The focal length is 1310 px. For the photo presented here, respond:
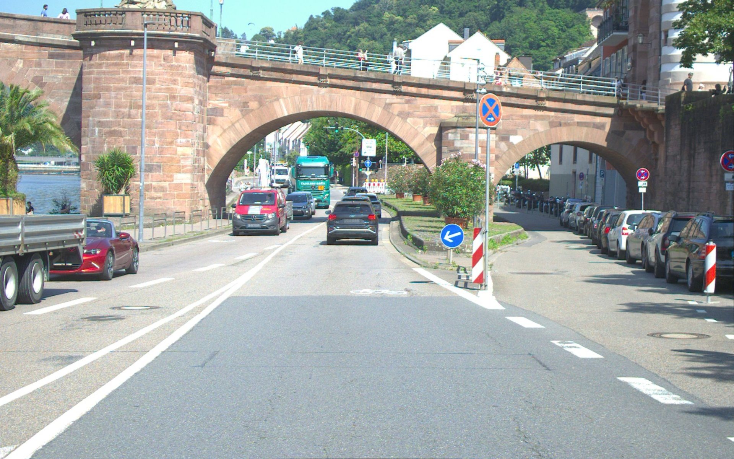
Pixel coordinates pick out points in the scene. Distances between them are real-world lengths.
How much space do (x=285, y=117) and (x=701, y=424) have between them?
5677cm

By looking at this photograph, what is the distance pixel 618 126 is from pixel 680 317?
47357 millimetres

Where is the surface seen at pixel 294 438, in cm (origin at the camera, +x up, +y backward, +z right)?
(-139, -856, -46)

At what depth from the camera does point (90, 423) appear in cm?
905

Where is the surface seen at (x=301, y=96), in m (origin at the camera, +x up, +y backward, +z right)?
(6.30, -65.09, -3.14)

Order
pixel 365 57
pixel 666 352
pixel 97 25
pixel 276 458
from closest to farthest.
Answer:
pixel 276 458
pixel 666 352
pixel 97 25
pixel 365 57

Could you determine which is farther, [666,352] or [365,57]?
[365,57]

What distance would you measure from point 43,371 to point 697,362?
6.31 meters

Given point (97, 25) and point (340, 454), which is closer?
point (340, 454)

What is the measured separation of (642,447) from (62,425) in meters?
3.94

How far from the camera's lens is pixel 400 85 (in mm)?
64686

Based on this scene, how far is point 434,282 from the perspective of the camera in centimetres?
2586

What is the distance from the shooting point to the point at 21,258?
18.8m

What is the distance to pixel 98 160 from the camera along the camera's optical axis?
2404 inches

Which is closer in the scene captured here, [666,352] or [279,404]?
[279,404]

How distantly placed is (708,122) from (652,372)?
3439cm

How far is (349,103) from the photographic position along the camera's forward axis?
6500 cm

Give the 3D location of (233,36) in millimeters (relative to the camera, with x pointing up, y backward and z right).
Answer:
(9285, -65069, -6490)

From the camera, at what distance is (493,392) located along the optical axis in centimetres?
1066

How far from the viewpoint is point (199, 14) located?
6030 centimetres

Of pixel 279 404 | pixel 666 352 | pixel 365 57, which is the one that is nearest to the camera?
pixel 279 404

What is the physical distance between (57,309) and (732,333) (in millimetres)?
9424

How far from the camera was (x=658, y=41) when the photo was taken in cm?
6971
